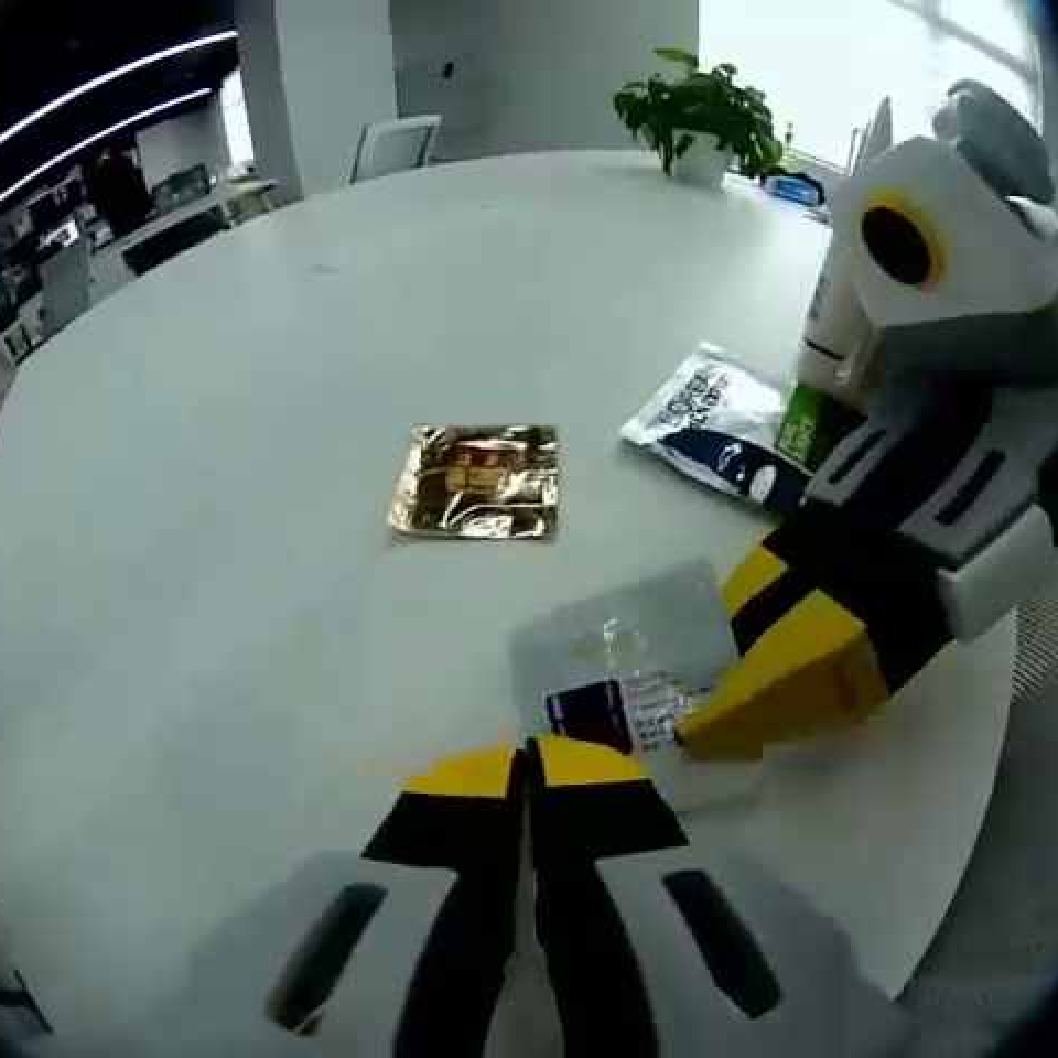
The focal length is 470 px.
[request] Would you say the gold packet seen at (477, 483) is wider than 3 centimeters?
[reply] Yes
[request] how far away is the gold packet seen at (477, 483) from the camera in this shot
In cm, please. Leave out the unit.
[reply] 18.5
